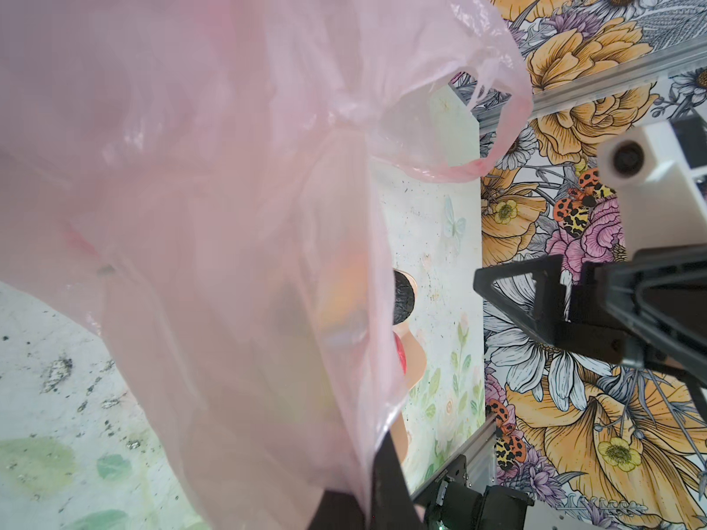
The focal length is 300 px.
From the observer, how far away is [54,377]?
0.187 meters

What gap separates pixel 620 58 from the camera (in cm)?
57.9

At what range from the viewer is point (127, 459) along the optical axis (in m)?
0.212

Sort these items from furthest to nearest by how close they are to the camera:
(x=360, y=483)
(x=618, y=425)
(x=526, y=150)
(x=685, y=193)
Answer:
(x=526, y=150) > (x=618, y=425) > (x=685, y=193) > (x=360, y=483)

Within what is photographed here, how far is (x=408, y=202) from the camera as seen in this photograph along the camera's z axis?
19.15 inches

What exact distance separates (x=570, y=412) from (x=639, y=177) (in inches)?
26.90

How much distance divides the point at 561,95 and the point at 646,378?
1.983ft

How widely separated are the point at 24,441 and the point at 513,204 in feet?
2.860

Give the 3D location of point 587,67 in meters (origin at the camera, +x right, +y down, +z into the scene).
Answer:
(0.503, -0.397, 0.606)

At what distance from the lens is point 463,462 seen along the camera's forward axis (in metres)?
0.583

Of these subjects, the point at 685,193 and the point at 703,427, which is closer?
the point at 685,193

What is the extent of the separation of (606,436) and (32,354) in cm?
88.7

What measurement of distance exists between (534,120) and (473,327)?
0.519 meters

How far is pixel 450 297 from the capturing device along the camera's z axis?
588 mm

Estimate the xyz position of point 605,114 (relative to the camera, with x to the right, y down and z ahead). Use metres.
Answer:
(0.565, -0.316, 0.632)

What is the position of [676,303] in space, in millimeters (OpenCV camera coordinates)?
(132, 15, 116)

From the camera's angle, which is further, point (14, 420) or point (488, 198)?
point (488, 198)

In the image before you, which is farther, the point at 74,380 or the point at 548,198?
the point at 548,198

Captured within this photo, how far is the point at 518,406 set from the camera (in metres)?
0.731

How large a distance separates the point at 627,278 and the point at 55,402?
304mm

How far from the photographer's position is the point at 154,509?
8.77 inches

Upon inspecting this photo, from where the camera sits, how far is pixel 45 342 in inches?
7.26

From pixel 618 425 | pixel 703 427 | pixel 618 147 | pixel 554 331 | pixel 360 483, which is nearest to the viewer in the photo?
pixel 360 483
